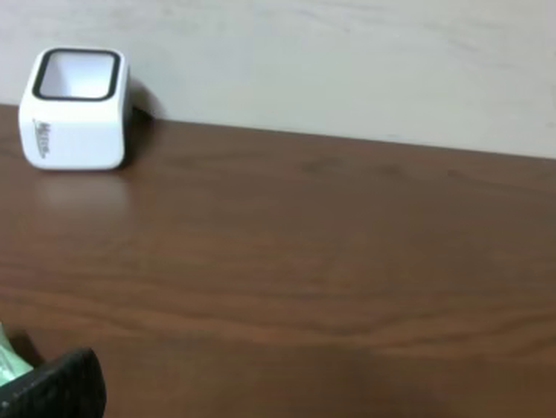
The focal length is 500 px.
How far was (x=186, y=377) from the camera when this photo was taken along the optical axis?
0.290m

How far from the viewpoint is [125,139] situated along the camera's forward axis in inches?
20.09

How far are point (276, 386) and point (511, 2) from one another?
0.451 m

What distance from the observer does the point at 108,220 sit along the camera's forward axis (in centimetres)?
42.4

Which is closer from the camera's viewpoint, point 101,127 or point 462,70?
point 101,127

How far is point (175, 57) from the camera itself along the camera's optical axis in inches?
22.47

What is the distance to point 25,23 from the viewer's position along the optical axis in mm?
576

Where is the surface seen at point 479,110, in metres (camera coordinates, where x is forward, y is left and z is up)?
(0.548, -0.234, 0.115)

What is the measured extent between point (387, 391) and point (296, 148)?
32.6cm

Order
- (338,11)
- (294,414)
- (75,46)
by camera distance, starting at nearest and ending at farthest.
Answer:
(294,414) → (338,11) → (75,46)

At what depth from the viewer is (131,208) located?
44.0cm

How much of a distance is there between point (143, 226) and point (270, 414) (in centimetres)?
20.5

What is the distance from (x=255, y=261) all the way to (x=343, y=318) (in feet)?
0.282

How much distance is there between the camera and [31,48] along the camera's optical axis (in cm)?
58.8

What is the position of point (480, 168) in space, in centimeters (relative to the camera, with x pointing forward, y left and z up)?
(53.2, -22.9, 4.6)

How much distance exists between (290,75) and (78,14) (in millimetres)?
234

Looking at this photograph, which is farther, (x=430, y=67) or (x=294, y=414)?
(x=430, y=67)

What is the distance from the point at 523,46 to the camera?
1.668ft

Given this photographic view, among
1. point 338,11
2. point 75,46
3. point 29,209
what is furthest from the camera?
point 75,46

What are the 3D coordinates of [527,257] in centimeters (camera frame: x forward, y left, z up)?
(39.4, -21.2, -4.1)

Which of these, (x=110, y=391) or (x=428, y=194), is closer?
(x=110, y=391)

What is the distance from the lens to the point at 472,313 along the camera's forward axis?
33.6 cm

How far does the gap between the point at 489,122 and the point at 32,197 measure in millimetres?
475
